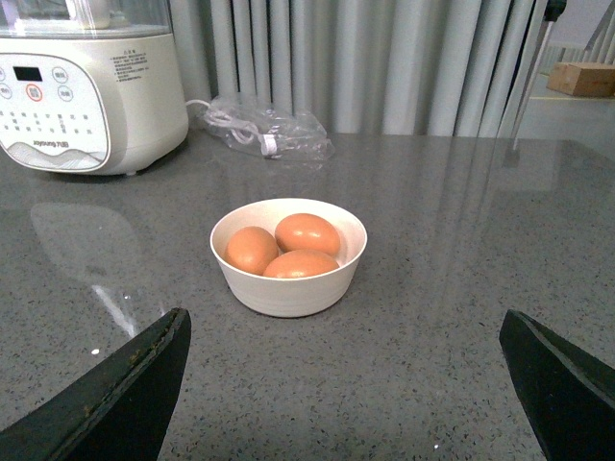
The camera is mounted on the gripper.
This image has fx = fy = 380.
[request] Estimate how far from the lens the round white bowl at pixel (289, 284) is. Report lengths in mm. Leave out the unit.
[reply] 248
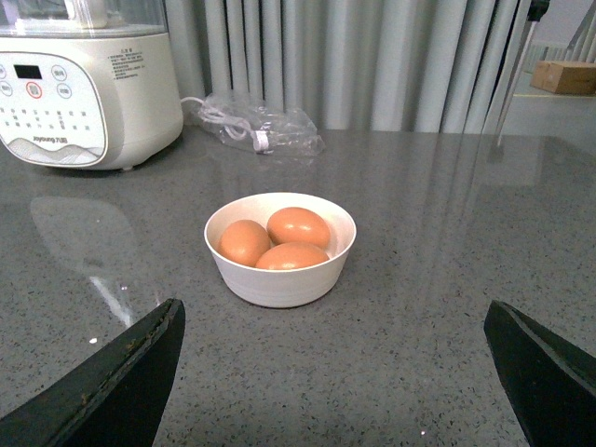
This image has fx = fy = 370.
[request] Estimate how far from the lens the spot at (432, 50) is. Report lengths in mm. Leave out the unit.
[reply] 636
